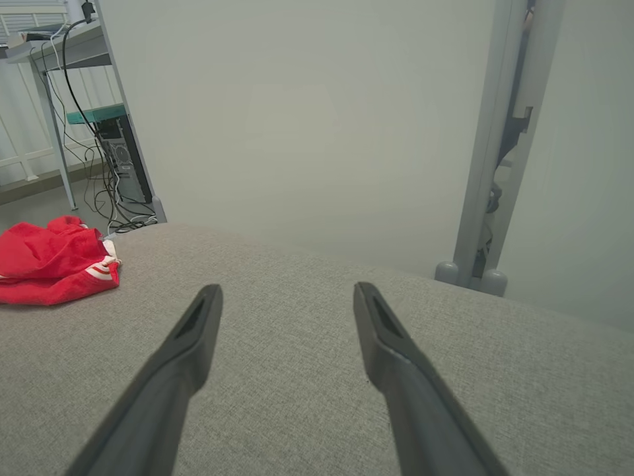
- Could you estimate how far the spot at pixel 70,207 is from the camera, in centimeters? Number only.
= 184.6
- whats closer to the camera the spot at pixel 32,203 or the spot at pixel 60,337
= spot at pixel 60,337
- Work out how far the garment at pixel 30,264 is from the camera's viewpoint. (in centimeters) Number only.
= 33.1
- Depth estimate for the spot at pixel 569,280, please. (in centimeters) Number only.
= 54.5
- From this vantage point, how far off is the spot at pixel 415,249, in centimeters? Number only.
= 66.2
